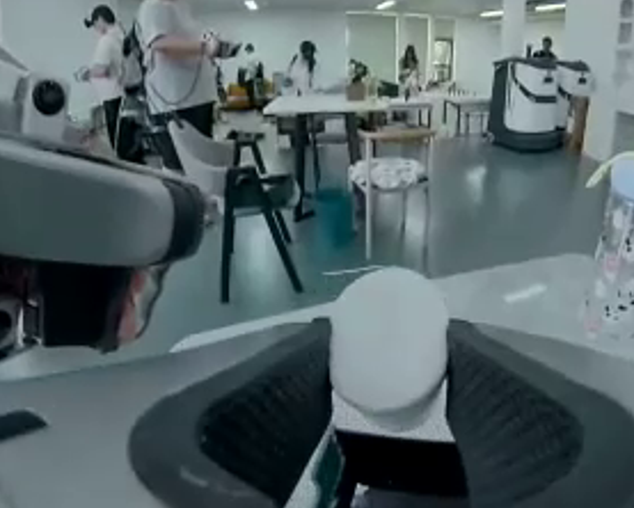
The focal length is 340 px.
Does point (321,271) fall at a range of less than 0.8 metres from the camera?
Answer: no
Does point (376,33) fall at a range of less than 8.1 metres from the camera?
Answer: yes
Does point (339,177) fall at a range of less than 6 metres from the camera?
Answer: yes
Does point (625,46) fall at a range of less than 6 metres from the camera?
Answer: yes
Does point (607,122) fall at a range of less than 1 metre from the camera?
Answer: no
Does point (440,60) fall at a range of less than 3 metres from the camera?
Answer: no
